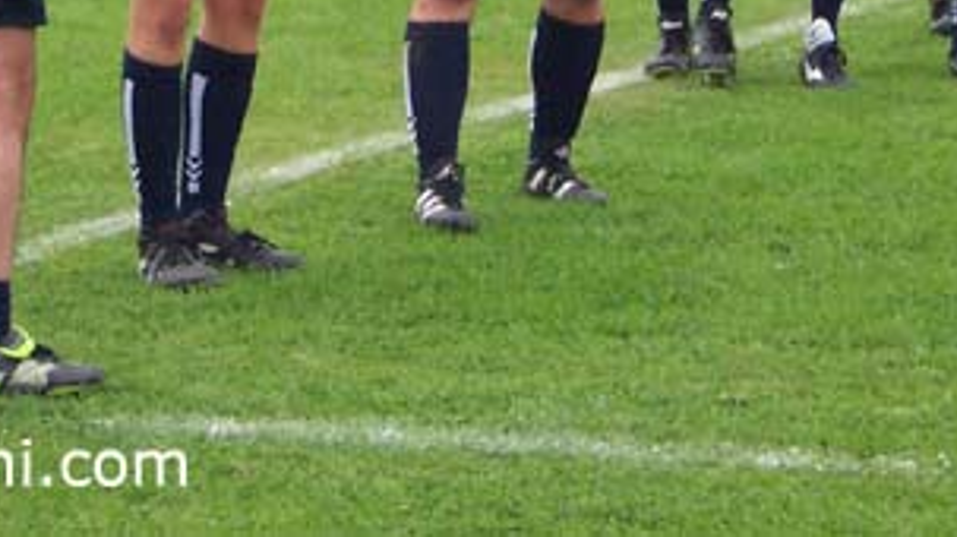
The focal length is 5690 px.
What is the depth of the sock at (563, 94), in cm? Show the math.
Edge pixels: (568, 20), (547, 156)
True size ≈ 29.7 cm
Size in pixels = √((568 - 547)² + (156 - 20)²) = 138 px
Distance = focal length × true size / size in pixels = 5690 × 29.7 / 138 = 1224.6 cm
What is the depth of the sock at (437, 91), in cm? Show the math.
Edge pixels: (430, 21), (430, 179)
True size ≈ 33.5 cm
Size in pixels = 179 - 21 = 158 px
Distance = focal length × true size / size in pixels = 5690 × 33.5 / 158 = 1206.4 cm
